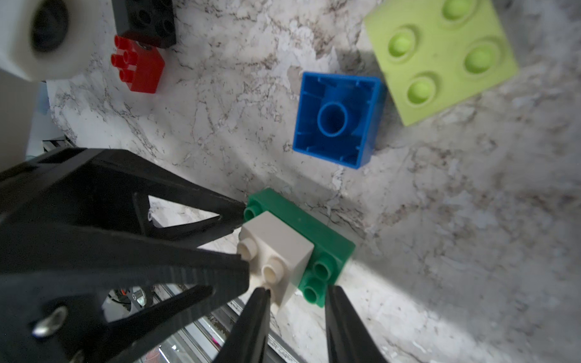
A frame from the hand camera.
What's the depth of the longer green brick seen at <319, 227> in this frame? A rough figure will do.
11 cm

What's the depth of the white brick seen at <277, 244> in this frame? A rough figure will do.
10 cm

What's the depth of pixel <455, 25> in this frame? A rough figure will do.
6 cm

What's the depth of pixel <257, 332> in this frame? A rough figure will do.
7 cm

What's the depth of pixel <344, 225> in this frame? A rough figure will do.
12 cm

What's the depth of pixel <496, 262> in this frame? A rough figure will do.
9 cm

